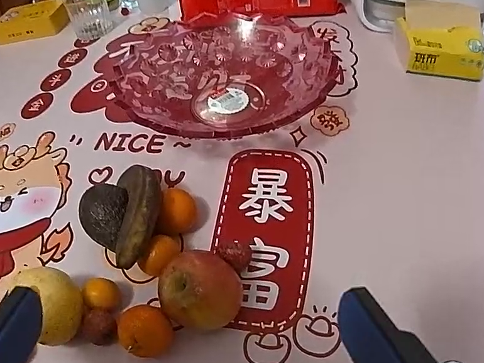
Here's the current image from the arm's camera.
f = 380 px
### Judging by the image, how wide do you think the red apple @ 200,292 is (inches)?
Approx. 2.6 inches

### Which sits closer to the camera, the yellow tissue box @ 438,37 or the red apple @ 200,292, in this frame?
The red apple

